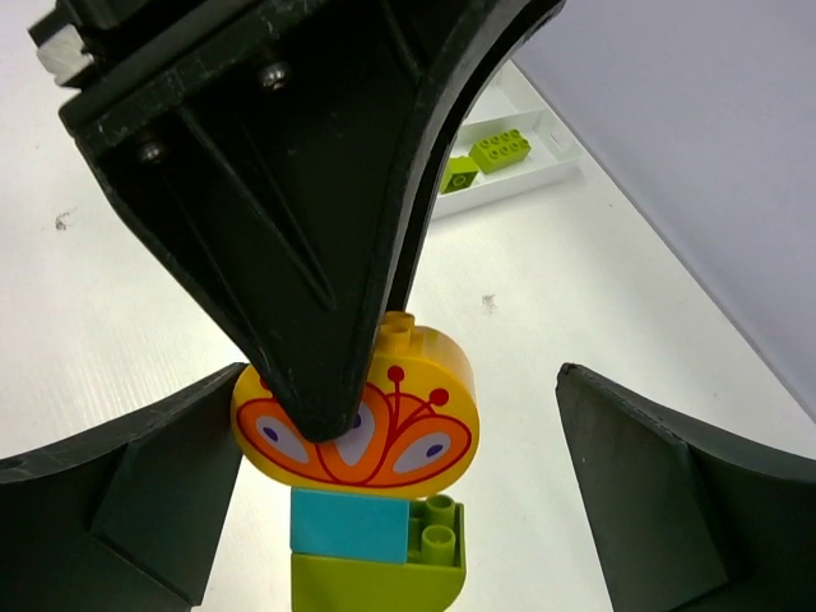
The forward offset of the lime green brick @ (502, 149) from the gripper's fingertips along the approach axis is 39.2 cm.
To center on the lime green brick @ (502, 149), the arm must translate right.
